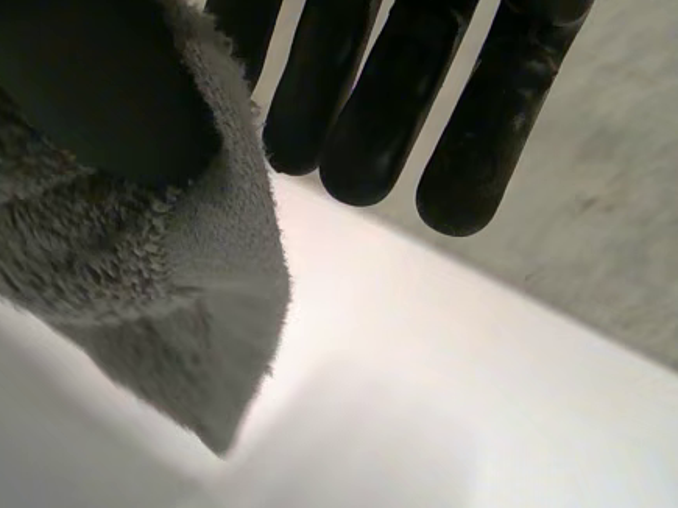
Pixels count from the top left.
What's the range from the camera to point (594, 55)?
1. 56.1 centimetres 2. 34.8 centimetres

1. 56.1 centimetres

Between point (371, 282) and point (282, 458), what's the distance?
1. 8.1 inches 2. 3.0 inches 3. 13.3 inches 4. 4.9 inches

1. 8.1 inches

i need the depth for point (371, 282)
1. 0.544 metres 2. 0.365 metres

1. 0.544 metres

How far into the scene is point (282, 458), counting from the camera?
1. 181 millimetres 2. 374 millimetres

2. 374 millimetres

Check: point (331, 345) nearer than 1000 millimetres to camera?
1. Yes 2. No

1. Yes

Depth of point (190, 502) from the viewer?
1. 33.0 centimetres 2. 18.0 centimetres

1. 33.0 centimetres

